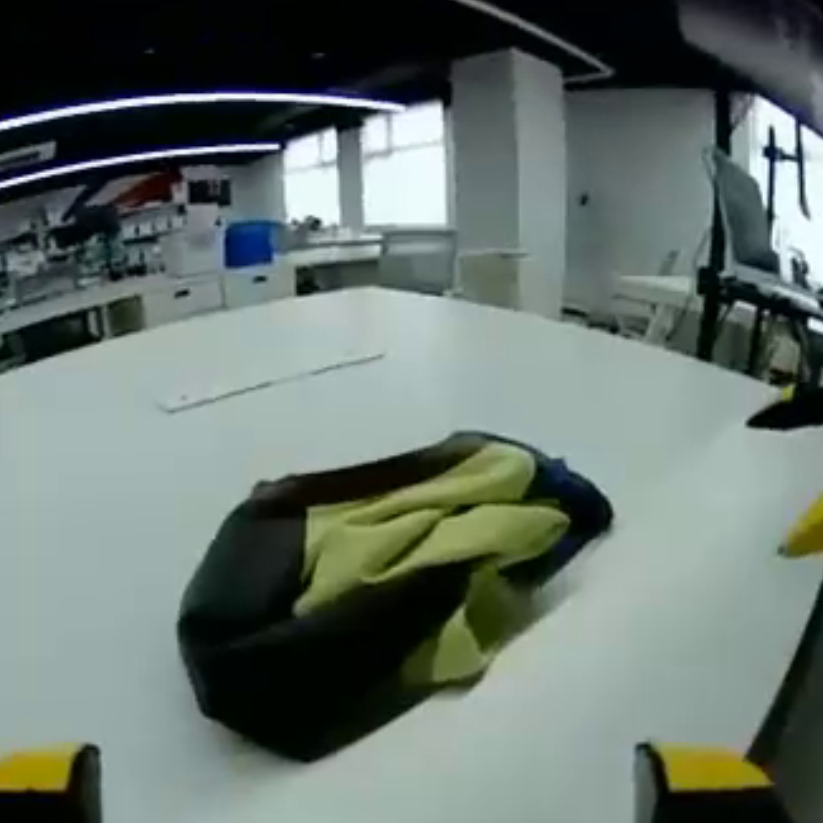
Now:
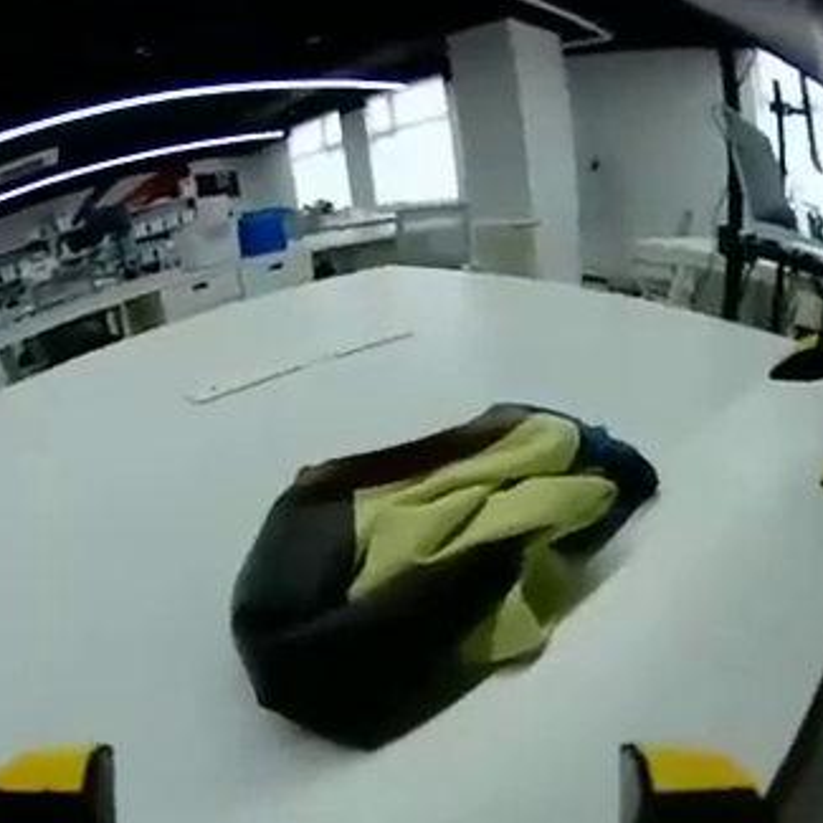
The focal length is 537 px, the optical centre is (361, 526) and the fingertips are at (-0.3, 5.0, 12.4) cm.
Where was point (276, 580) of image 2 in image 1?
[225, 590]
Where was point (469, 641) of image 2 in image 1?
[410, 662]
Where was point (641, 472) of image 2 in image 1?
[596, 505]
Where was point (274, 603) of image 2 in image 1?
[222, 614]
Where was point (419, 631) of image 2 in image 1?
[361, 649]
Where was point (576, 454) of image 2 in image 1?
[530, 484]
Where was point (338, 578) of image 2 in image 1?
[285, 592]
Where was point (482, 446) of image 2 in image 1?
[438, 471]
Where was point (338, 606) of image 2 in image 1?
[283, 620]
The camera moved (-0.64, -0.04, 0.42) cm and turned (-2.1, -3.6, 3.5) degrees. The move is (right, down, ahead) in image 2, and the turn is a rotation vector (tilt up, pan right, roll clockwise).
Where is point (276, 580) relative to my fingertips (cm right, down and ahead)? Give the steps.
In image 1: (225, 590)
Lens distortion: too large to triangulate
Estimated depth: about 21.9 cm
Right of the camera = (x - centre x) * depth / focal length = (276 - 361) * 21.9 / 537 = -3.5 cm
Down from the camera = (y - centre y) * depth / focal length = (580 - 526) * 21.9 / 537 = 2.2 cm
From the fingertips = (right, down, depth) - fingertips = (-3.5, 2.2, 21.9) - (-0.3, 5.0, 12.4) = (-3.2, -2.8, 9.5) cm
Between the fingers? no
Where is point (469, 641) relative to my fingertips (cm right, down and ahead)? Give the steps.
In image 1: (410, 662)
Lens distortion: too large to triangulate
Estimated depth: about 21.8 cm
Right of the camera: about 4.5 cm
Down from the camera: about 4.8 cm
From the fingertips = (right, down, depth) - fingertips = (4.5, 4.8, 21.8) - (-0.3, 5.0, 12.4) = (4.8, -0.2, 9.4) cm
Between the fingers? no
